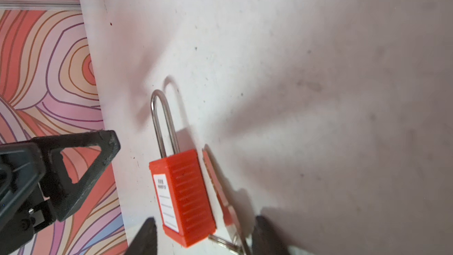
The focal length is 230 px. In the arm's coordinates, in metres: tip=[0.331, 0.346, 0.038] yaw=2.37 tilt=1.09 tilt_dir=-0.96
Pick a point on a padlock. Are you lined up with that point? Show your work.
Padlock: at (187, 217)
Spot straight below the gripper: (242, 209)
Offset right in the image ≈ -0.025 m
Offset up in the image ≈ -0.019 m
Image right, in the arm's axes = (cos(yaw), sin(yaw)) = (cos(2.37), sin(2.37)) = (-0.717, 0.697)
Image up, in the arm's axes = (-sin(yaw), cos(yaw)) = (-0.697, -0.717)
Move = offset right · image right + offset up · image up = -0.025 · (-0.717, 0.697) + (-0.019) · (-0.697, -0.717) = (0.031, -0.004) m
Target = tip + move = (0.331, 0.346) + (0.031, -0.004) = (0.362, 0.342) m
Length of the move = √(0.031² + (-0.004)²) = 0.031 m
Lined up (within 0.02 m)? 0.031 ≥ 0.02, so no
